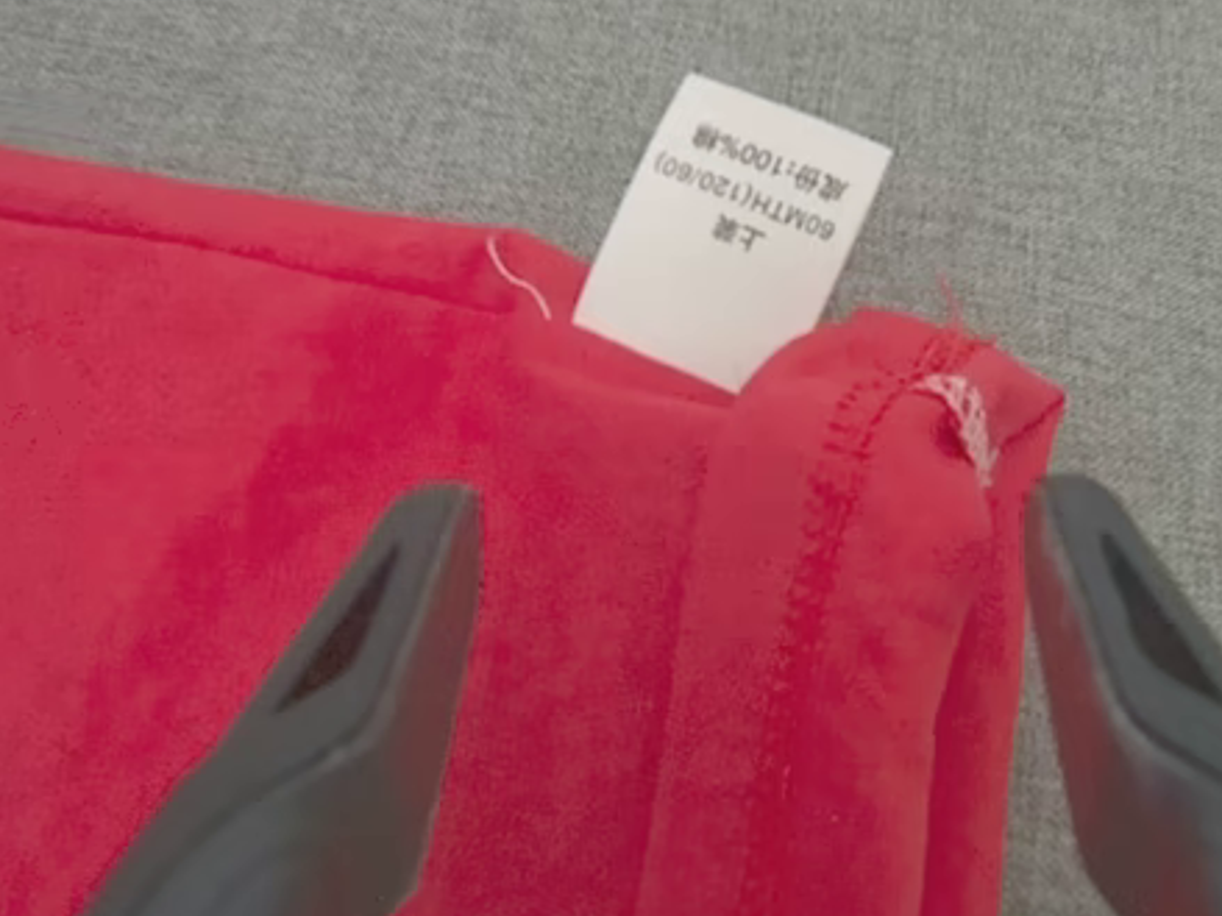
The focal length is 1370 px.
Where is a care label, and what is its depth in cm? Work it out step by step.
Position in the image: (741, 299)
Opposite edges: (630, 188), (834, 284)
Size in pixels = sqrt((834 - 630)^2 + (284 - 188)^2) = 225 px
True size ≈ 2.7 cm
Distance from the camera = focal length * true size / size in pixels = 1370 * 2.7 / 225 = 16.4 cm
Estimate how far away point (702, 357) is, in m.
0.157
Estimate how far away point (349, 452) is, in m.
0.154
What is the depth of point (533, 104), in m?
0.180
